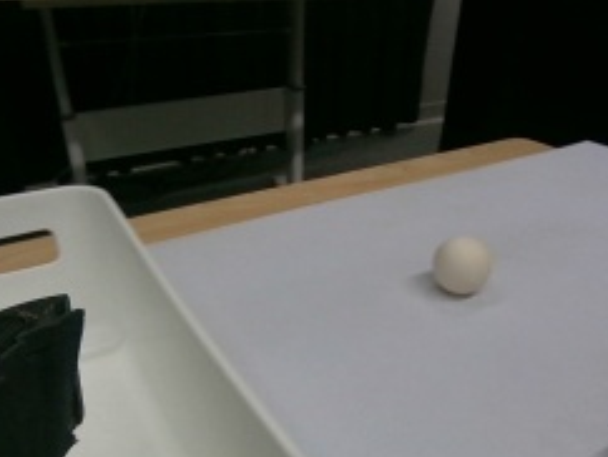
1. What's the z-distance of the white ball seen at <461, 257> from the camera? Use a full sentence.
Seen from the camera, the white ball seen at <461, 257> lies at a depth of 36.4 cm.
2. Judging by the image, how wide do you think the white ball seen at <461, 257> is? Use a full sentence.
The span of the white ball seen at <461, 257> from edge to edge is 3.8 cm.
